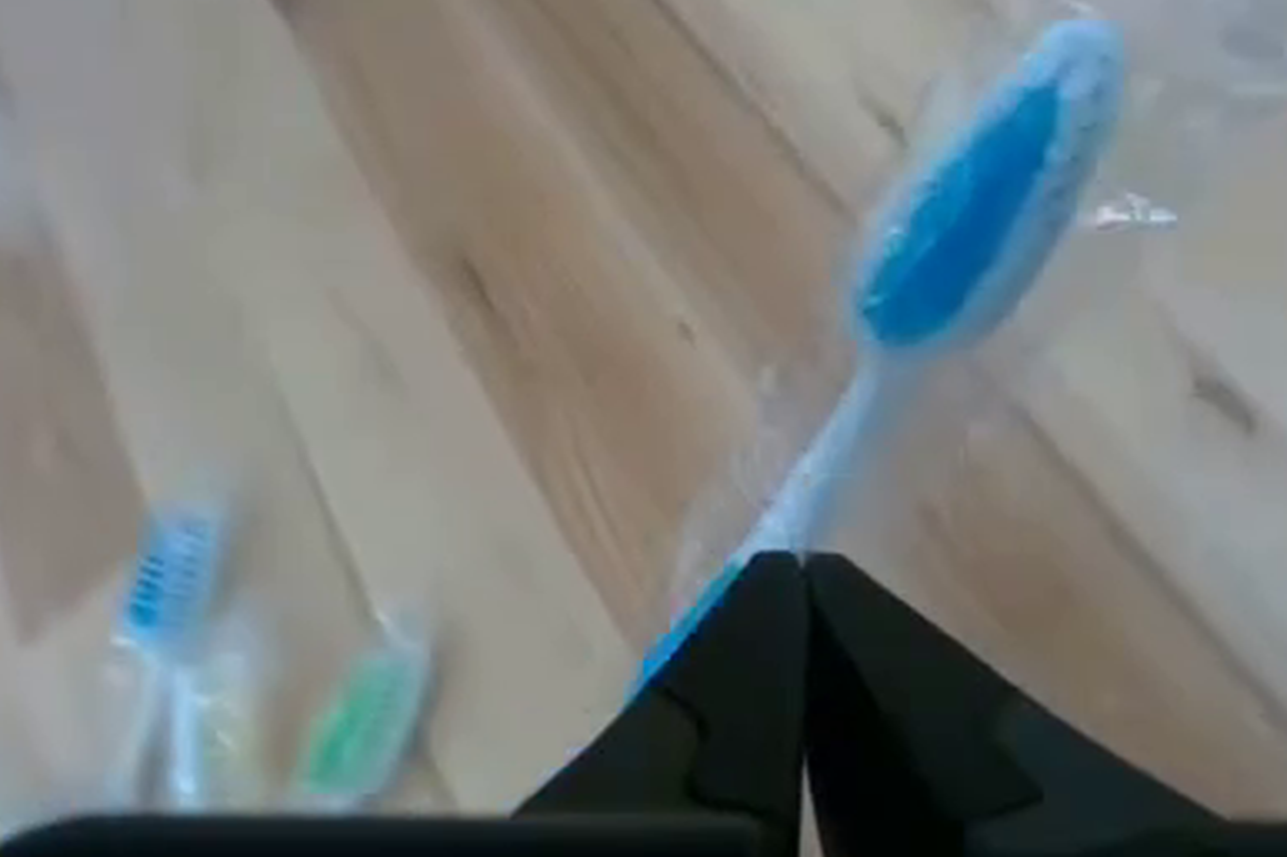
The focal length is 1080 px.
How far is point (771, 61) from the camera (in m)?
0.213
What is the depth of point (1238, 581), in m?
0.154
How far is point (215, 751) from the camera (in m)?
0.222
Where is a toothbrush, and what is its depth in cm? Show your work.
Position in the image: (975, 228)
Edge pixels: (641, 675), (1119, 38)
Span in pixels = √((1119 - 641)² + (675 - 38)²) = 796 px
True span ≈ 13.8 cm
Distance from the camera = focal length × true span / span in pixels = 1080 × 13.8 / 796 = 18.7 cm
